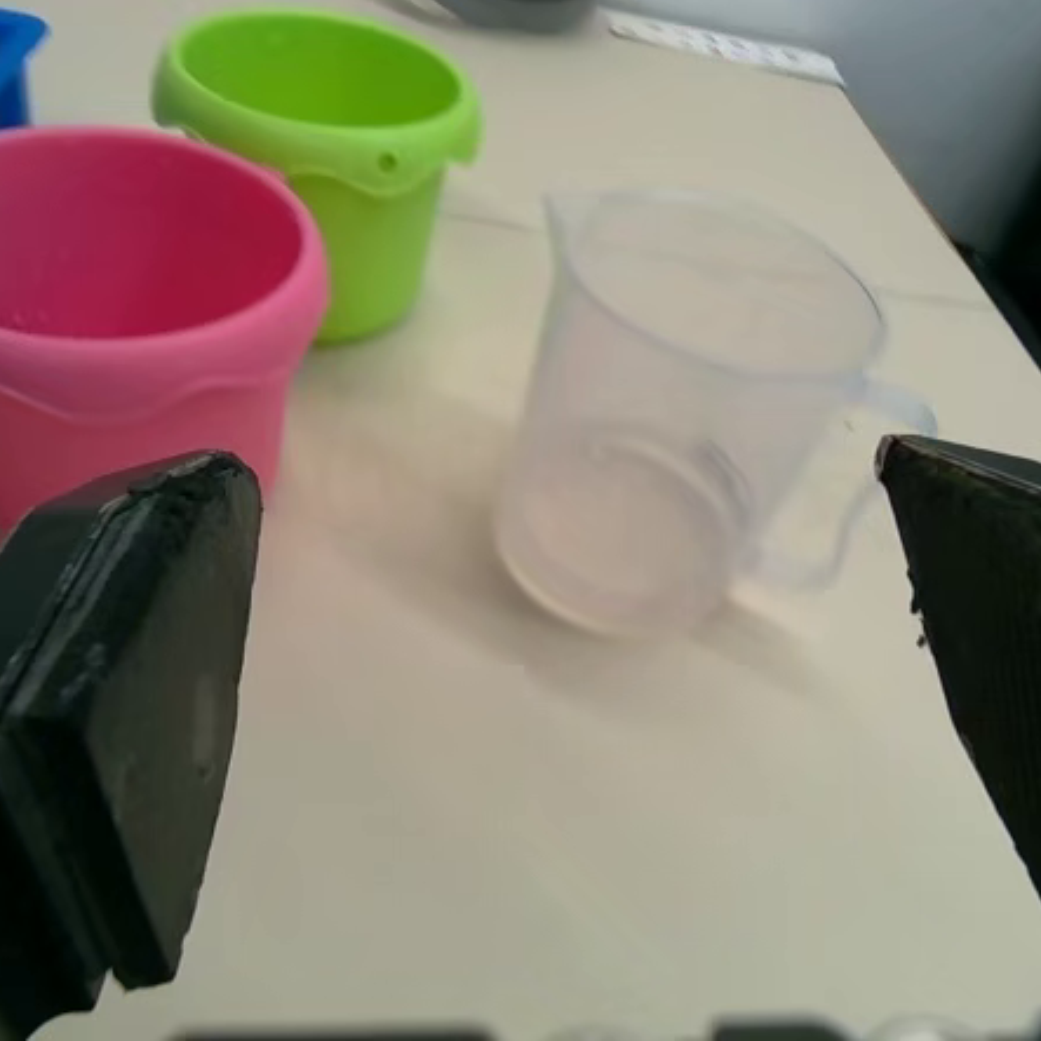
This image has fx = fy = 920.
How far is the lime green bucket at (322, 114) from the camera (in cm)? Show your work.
Actual size ≈ 10.9 cm
Edges: (247, 12), (426, 254)
Size in the image = √((426 − 247)² + (254 − 12)²) = 301 px
Depth = focal length × actual size ÷ size in the image = 920 × 10.9 ÷ 301 = 33.3 cm
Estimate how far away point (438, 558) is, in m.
0.281
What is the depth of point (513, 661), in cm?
25.9
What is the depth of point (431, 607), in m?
0.267
